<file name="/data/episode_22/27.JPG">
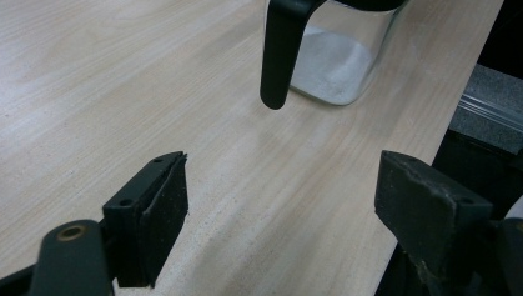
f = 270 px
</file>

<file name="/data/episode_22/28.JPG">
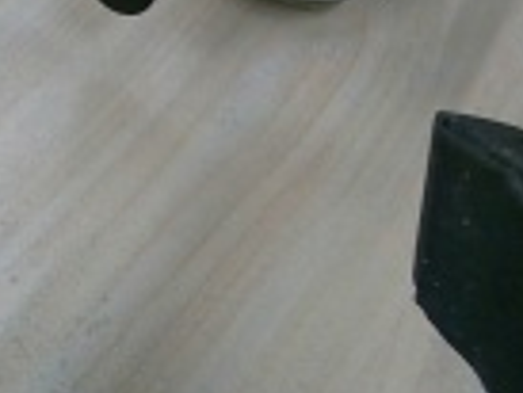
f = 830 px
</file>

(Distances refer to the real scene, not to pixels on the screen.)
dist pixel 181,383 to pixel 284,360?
1.9 cm
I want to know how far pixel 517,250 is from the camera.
9.1 cm
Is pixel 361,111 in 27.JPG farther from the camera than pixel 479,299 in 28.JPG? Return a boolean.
true
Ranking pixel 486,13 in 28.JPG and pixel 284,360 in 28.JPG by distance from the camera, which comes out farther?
pixel 486,13 in 28.JPG
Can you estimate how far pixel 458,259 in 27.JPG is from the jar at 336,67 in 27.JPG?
12.3 cm
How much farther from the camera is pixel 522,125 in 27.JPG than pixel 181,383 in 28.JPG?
75.0 cm
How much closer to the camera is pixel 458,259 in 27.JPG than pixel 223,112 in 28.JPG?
10.8 cm
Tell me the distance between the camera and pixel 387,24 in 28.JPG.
19.5 cm
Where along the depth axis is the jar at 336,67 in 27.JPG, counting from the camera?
16.2 cm
